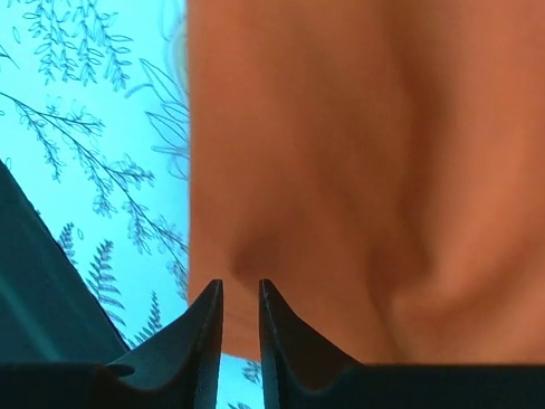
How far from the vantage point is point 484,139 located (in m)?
0.11

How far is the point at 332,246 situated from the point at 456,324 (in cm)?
4.1

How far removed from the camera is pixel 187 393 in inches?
2.40

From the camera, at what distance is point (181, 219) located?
0.16 meters

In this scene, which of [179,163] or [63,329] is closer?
[179,163]

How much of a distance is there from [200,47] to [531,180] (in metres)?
0.10

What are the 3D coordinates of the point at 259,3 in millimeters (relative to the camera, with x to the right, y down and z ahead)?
(-4, -54, 121)

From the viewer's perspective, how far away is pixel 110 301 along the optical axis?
0.630 feet

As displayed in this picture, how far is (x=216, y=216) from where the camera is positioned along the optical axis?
0.15m

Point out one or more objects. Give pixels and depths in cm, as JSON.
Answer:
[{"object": "shirt", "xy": [388, 127], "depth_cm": 12.1}]

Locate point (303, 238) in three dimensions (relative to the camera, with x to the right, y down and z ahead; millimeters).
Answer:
(10, 11, 140)

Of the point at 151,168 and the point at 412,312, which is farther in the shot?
the point at 151,168

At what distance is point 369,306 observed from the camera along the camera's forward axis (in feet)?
0.45

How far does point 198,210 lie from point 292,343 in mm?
75

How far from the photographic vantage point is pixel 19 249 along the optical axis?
0.20 metres

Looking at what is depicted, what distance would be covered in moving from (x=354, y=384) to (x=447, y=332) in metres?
0.10

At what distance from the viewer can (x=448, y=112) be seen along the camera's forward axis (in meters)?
0.11

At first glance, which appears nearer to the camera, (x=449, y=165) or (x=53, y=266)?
(x=449, y=165)
